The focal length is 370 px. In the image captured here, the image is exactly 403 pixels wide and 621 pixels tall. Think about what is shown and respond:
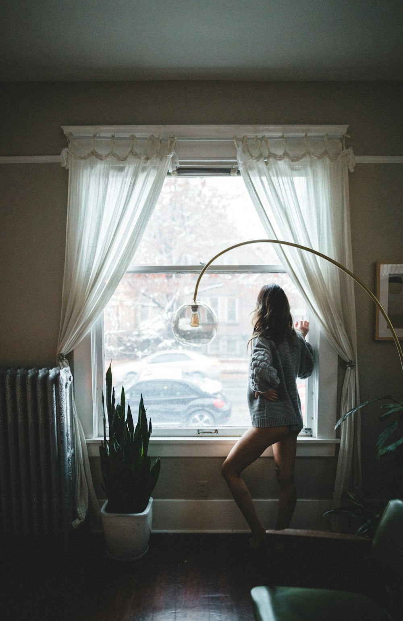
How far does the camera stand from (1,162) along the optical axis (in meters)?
2.49

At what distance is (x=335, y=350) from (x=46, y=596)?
2160 mm

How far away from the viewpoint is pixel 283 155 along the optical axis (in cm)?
242

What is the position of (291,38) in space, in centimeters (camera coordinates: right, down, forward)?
(50, -150, 205)

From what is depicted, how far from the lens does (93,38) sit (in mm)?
2039

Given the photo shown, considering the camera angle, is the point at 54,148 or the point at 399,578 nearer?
the point at 399,578

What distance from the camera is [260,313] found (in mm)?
2219

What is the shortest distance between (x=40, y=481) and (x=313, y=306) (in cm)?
202

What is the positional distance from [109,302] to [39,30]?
155 centimetres

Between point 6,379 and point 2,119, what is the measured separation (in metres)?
1.72

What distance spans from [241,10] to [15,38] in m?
1.24

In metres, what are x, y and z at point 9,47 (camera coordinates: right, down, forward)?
(-1.09, -1.50, 2.13)

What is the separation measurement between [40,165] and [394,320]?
2.58 m

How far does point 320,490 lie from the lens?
8.27 ft

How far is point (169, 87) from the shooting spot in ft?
8.09

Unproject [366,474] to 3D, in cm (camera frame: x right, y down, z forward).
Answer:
(111, 110, 251)

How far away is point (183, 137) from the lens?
2.45 metres

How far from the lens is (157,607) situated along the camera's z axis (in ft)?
6.25

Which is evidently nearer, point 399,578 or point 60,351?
point 399,578

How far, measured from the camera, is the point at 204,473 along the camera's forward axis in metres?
2.53
